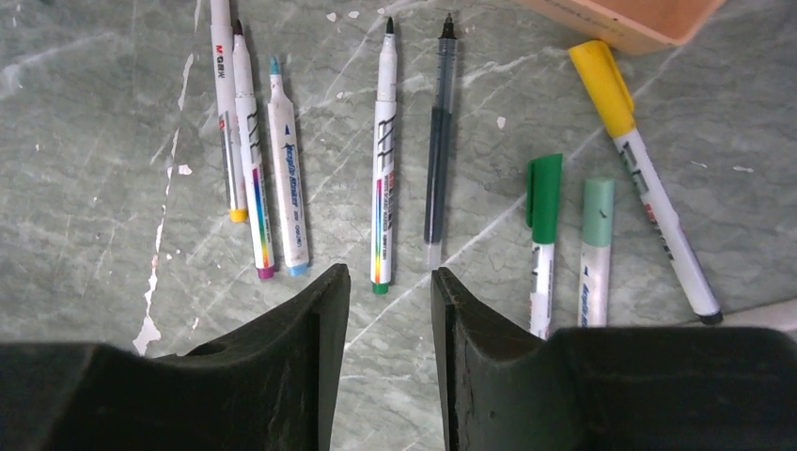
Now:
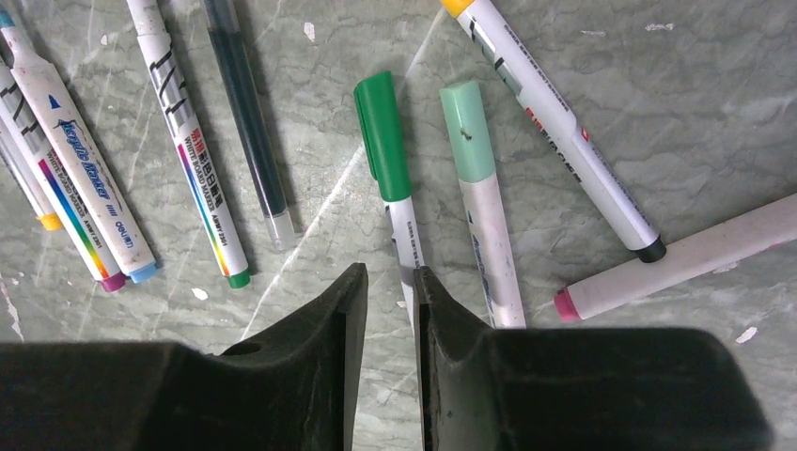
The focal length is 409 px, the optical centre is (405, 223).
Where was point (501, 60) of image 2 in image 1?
[639, 170]
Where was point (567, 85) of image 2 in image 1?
[673, 193]
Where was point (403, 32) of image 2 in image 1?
[569, 137]
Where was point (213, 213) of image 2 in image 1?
[385, 233]
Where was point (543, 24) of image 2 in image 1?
[666, 152]
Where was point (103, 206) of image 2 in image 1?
[292, 211]
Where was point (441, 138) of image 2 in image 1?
[574, 212]
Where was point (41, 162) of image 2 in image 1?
[254, 169]
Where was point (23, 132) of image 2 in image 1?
[251, 146]
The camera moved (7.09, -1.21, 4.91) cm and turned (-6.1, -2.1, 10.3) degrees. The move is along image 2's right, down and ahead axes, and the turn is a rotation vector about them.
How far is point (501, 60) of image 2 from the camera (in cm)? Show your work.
In image 1: (639, 170)
Lens distortion: small
Corrected for the turn = (639, 170) rotated by (6.1, 2.1, -10.3) degrees = (648, 79)
Disparity in x = 648 - 501 = 147 px
Pixels from centre = 648 - 405 = 243 px
Depth = (focal length · move right - pixels from centre · move ahead) / disparity = (409 · 7.09 - 243 · 4.91) / 147 = (2899.81 - 1193.13) / 147 = 1706.68 / 147 = 11.6 cm
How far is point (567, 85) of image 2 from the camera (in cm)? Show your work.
In image 1: (673, 193)
Lens distortion: small
Corrected for the turn = (673, 193) rotated by (6.1, 2.1, -10.3) degrees = (686, 96)
Disparity in x = 686 - 567 = 119 px
Pixels from centre = 686 - 405 = 281 px
Depth = (focal length · move right - pixels from centre · move ahead) / disparity = (409 · 7.09 - 281 · 4.91) / 119 = (2899.81 - 1379.71) / 119 = 1520.1 / 119 = 12.8 cm
